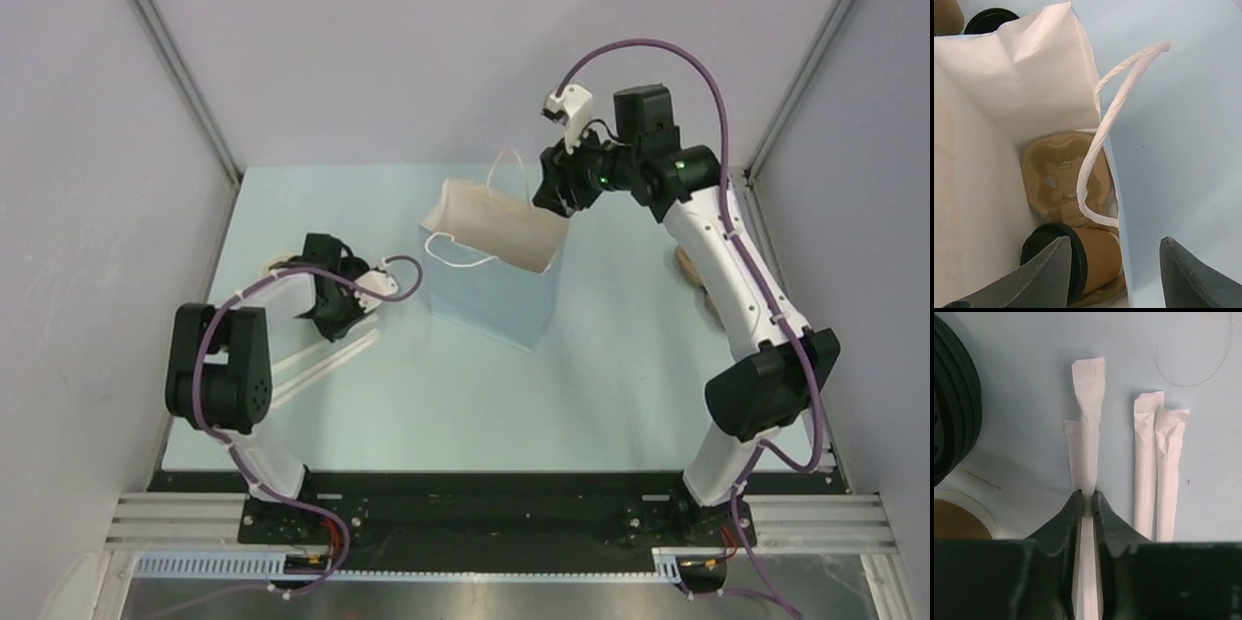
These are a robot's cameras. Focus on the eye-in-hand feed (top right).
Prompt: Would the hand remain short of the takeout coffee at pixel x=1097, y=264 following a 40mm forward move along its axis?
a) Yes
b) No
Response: a)

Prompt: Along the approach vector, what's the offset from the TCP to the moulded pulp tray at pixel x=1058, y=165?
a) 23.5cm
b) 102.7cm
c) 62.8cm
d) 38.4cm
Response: a)

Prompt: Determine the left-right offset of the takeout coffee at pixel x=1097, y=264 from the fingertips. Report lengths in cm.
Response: left by 1.7cm

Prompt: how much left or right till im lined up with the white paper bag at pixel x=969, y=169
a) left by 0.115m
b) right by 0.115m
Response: a)

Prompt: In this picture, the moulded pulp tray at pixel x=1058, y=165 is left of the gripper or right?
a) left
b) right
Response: a)

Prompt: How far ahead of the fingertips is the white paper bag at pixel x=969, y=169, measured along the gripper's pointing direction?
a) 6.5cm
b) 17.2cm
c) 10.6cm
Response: c)

